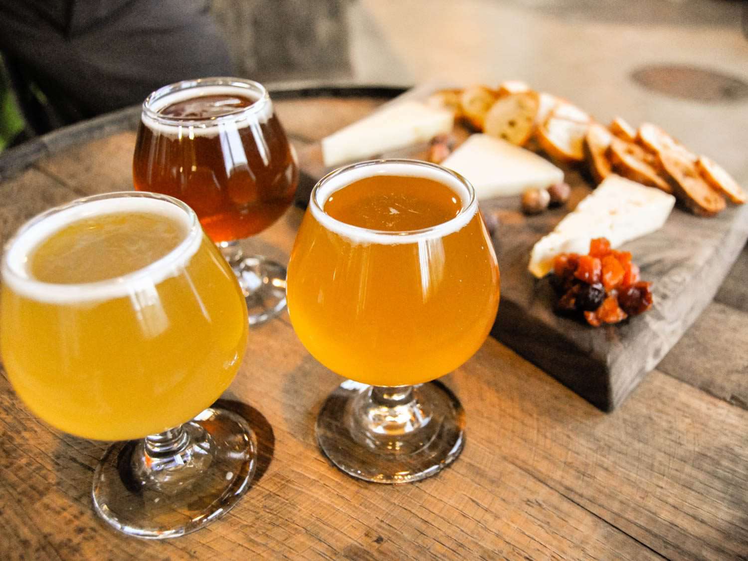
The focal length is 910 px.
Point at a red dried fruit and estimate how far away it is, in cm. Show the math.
Position in the image: (600, 284)
Edge pixels: (553, 272), (652, 298)
Apparent span = sqrt((652 - 553)^2 + (298 - 272)^2) = 102 px
True span ≈ 4.1 cm
Distance = focal length * true span / apparent span = 910 * 4.1 / 102 = 36.6 cm
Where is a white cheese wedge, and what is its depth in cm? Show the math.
Position in the image: (604, 220)
Edge pixels: (530, 256), (671, 194)
Apparent span = sqrt((671 - 530)^2 + (256 - 194)^2) = 154 px
True span ≈ 7.2 cm
Distance = focal length * true span / apparent span = 910 * 7.2 / 154 = 42.5 cm
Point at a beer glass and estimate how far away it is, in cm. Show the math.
Position in the image: (391, 312)
Edge pixels: (391, 481), (393, 160)
Apparent span = sqrt((393 - 391)^2 + (481 - 160)^2) = 321 px
True span ≈ 10.9 cm
Distance = focal length * true span / apparent span = 910 * 10.9 / 321 = 30.9 cm
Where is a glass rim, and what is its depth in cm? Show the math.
Position in the image: (396, 234)
Edge pixels: (310, 200), (476, 203)
Apparent span = sqrt((476 - 310)^2 + (203 - 200)^2) = 166 px
True span ≈ 5.5 cm
Distance = focal length * true span / apparent span = 910 * 5.5 / 166 = 30.2 cm
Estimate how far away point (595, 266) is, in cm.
36.6
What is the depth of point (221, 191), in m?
0.374
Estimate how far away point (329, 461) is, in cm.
33.1
